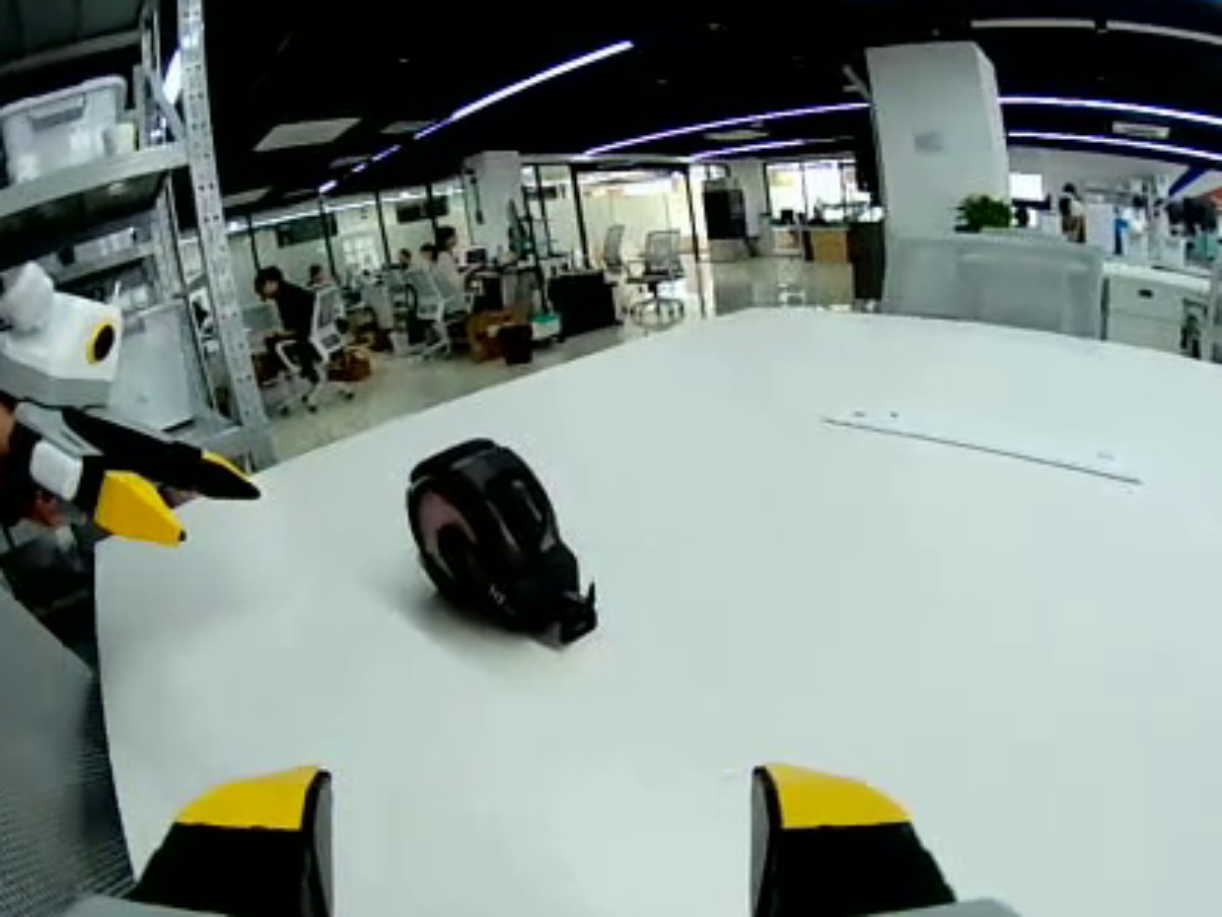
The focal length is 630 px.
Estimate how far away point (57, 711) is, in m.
0.243
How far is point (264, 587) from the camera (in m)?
0.387
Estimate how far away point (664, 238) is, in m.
4.910
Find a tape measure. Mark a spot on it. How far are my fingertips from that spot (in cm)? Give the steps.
Where the fingertips would meet: pixel (566, 763), depth ≈ 12.5 cm
Tape measure: pixel (495, 536), depth ≈ 28.4 cm
Forward = object depth − fingertip depth = 28.4 − 12.5 = 15.9 cm
Right of the fingertips ≈ -2.8 cm
Down from the fingertips ≈ -3.5 cm
Straight-line distance = √(forward² + right² + down²) = √(15.9² + (-2.8)² + (-3.5)²) = 16.5 cm
